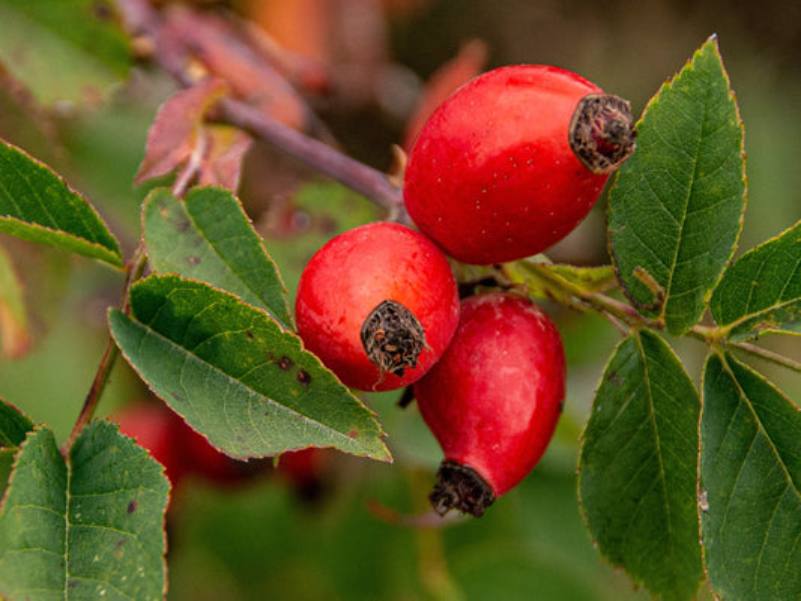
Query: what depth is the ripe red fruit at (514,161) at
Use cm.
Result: 10.5 cm
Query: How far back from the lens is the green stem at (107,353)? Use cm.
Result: 11.3 cm
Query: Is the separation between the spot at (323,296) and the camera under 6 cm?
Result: no
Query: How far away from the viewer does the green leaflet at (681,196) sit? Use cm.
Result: 10.8 cm
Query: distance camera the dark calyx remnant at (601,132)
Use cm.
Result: 10.3 cm
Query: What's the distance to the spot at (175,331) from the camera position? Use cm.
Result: 10.5 cm
